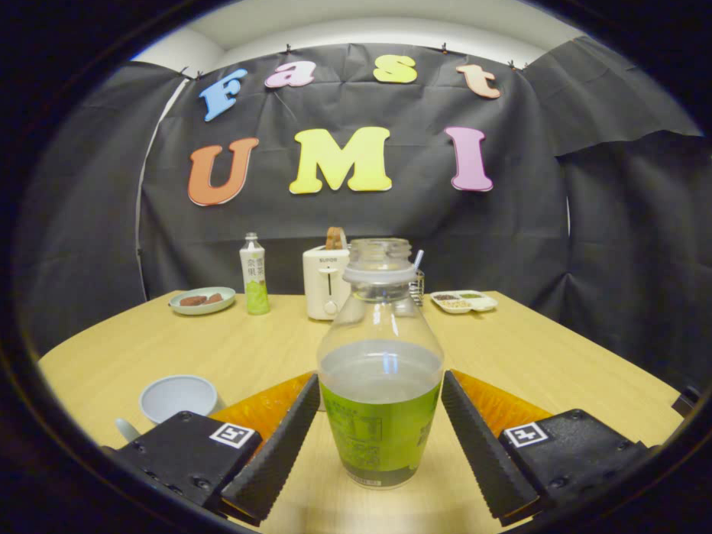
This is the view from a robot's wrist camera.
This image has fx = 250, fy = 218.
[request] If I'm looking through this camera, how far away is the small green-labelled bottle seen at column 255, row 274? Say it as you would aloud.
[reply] Five hundred forty-four millimetres.
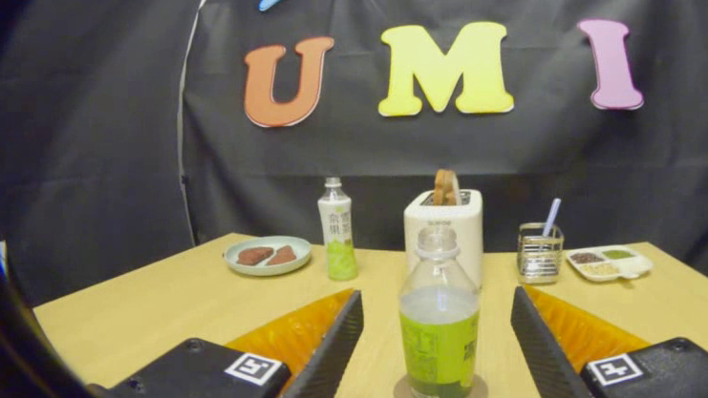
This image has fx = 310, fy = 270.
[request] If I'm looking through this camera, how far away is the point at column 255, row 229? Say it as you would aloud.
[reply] Nine hundred thirty-nine millimetres.
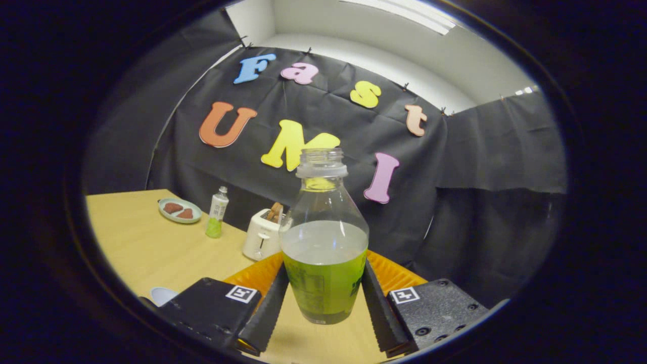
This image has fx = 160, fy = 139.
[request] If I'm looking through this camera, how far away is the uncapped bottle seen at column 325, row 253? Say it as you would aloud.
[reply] Eighty-nine millimetres.
